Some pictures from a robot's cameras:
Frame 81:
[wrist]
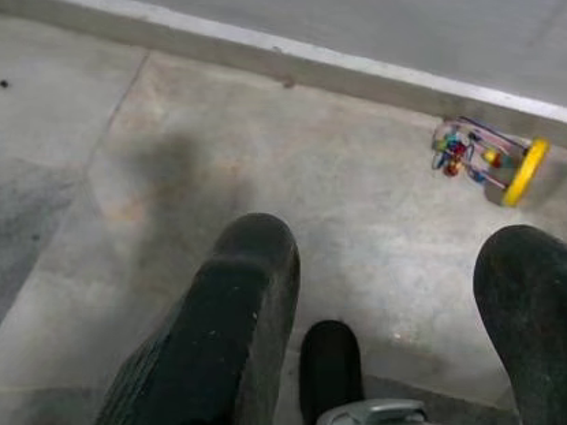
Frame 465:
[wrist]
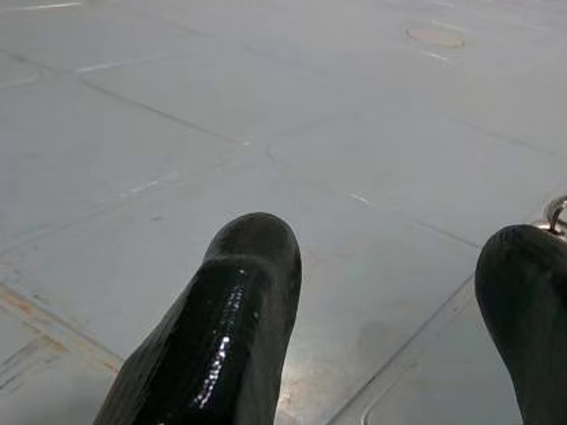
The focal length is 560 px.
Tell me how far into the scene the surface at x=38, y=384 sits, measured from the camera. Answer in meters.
0.136 metres.
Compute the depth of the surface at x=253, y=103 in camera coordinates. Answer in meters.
0.289 metres.
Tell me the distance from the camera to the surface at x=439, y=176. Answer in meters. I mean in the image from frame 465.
0.242 metres.
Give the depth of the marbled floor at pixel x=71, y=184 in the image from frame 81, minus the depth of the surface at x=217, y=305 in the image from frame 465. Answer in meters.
0.625 metres.
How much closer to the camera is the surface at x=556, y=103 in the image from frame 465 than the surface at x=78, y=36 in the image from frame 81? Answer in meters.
0.366 metres.
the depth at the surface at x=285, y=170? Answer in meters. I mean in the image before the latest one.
0.683 metres.
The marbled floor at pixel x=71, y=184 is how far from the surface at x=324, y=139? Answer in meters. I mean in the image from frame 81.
0.309 metres.
